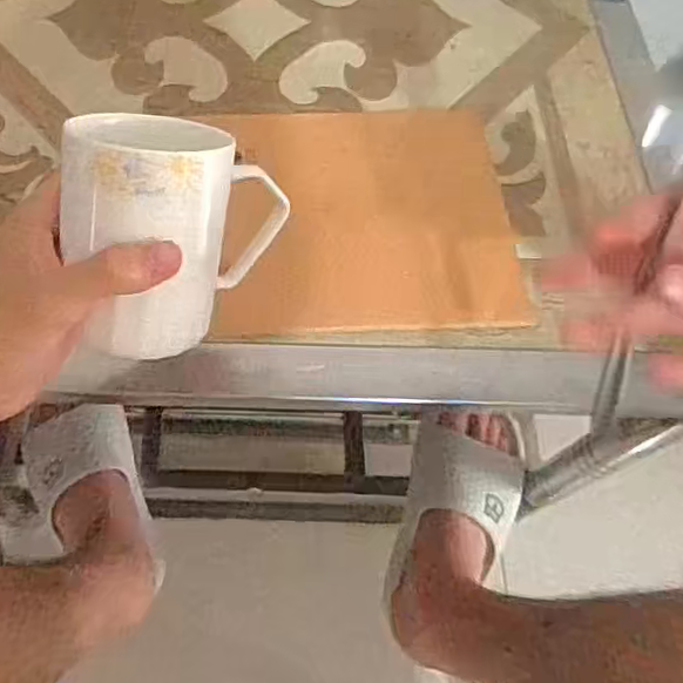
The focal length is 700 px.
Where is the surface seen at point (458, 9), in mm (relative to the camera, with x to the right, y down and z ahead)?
(104, -298, 599)

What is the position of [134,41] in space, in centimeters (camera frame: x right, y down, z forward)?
(-17.2, -24.8, 52.9)

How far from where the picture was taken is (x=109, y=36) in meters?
0.522

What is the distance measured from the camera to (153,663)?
41.9 centimetres

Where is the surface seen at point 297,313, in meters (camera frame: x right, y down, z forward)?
(-0.034, -0.022, 0.499)

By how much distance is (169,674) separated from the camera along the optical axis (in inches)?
16.69

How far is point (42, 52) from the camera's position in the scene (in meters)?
0.491

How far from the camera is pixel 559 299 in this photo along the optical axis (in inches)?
19.44

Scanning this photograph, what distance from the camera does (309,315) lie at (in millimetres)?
502

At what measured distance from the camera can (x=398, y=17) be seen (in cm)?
59.1

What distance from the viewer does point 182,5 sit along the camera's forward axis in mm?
556

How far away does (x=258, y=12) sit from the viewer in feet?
1.862
